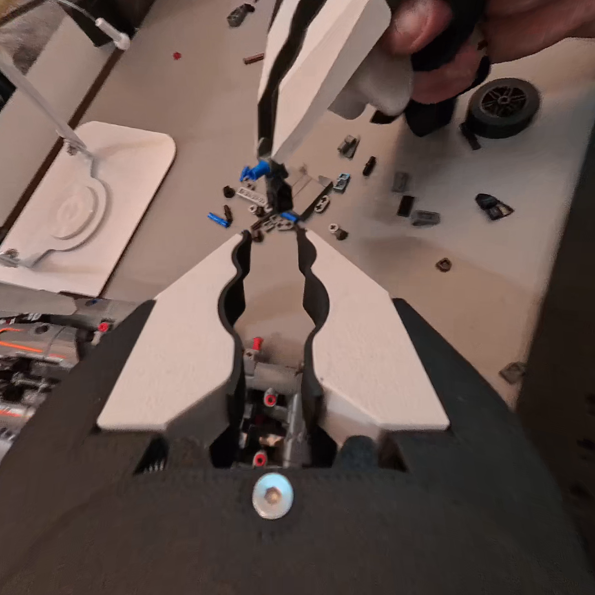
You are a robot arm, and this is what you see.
| direct distance the surface at 525,87–the surface at 444,159 | 6.8 centimetres |
| measured depth of the surface at 312,384 | 7.4 centimetres |
| the surface at 525,87 camera distance | 22.9 centimetres |
| proximity winner the surface at 446,201 vs the surface at 232,461 | The surface at 232,461 |
| the surface at 347,390 depth value | 7.2 centimetres |
